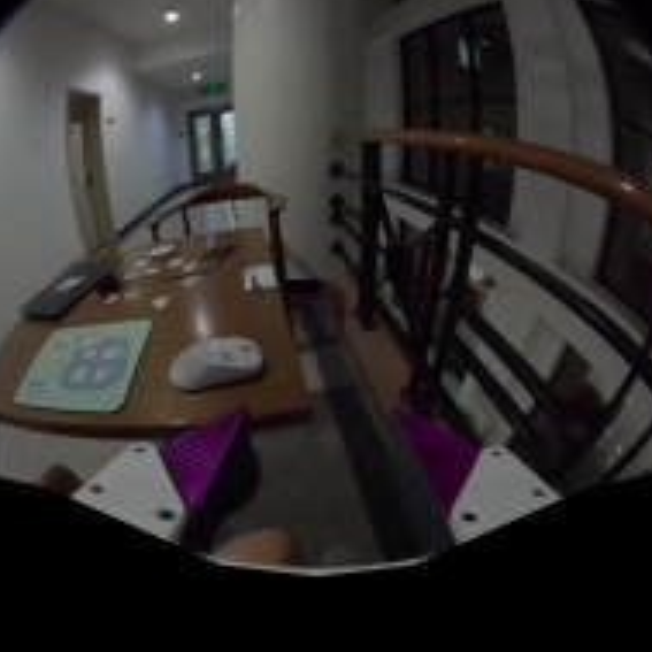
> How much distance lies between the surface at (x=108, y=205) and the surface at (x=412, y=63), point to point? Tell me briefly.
Approximately 6.20 meters.
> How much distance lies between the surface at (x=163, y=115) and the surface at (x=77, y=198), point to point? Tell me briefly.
Approximately 3.45 meters.
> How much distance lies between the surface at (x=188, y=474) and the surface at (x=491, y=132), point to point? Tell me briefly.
Approximately 5.06 meters.
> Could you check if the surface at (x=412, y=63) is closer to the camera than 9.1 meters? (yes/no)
yes
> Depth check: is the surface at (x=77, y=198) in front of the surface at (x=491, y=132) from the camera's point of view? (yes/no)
yes
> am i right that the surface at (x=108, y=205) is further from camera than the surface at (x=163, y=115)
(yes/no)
no
